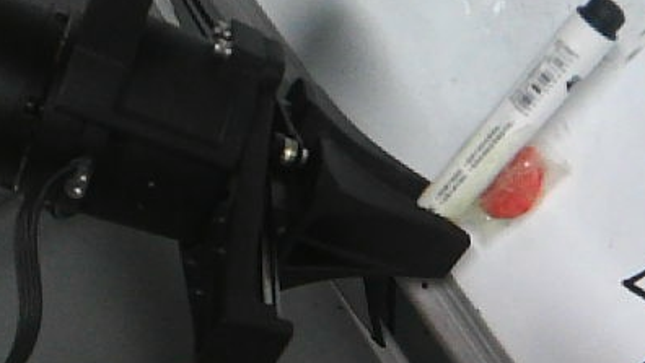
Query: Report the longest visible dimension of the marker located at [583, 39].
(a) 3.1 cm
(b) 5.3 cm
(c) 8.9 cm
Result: c
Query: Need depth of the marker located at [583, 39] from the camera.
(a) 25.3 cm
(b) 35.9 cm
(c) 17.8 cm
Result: a
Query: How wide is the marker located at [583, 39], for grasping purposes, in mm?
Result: 15 mm
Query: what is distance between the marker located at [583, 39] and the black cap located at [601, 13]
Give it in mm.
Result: 9 mm
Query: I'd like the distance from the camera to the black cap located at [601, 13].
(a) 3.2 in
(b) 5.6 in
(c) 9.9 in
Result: c
